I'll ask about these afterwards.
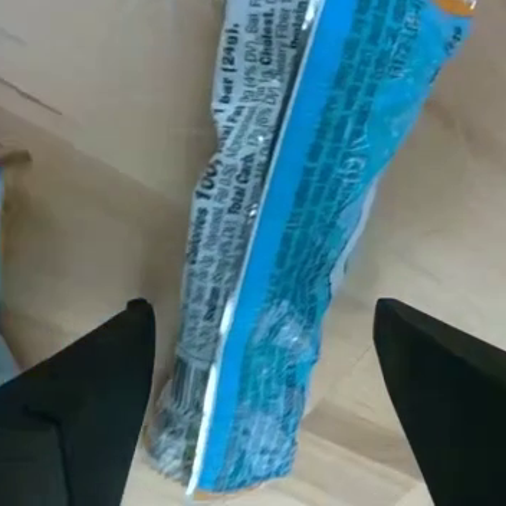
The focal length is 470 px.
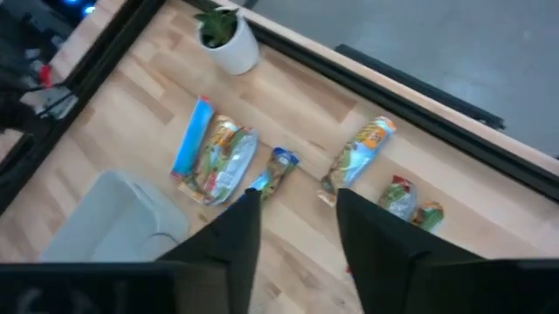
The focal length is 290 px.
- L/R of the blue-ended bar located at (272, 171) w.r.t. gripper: Left.
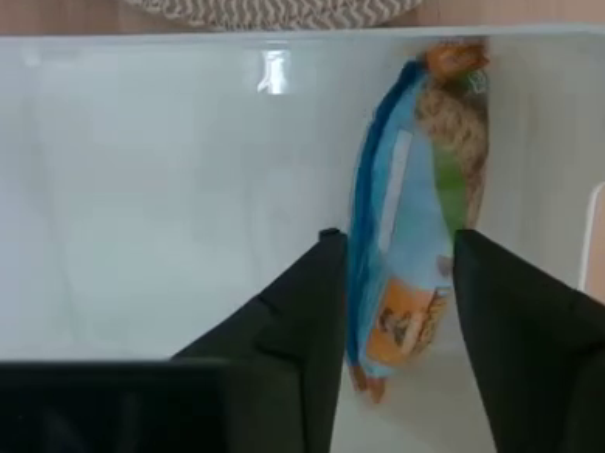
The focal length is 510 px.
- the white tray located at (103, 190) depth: 18.4 centimeters.
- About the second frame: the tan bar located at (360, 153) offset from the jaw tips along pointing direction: 24.2 centimeters.
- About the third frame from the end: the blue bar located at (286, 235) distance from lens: 8.0 centimeters.
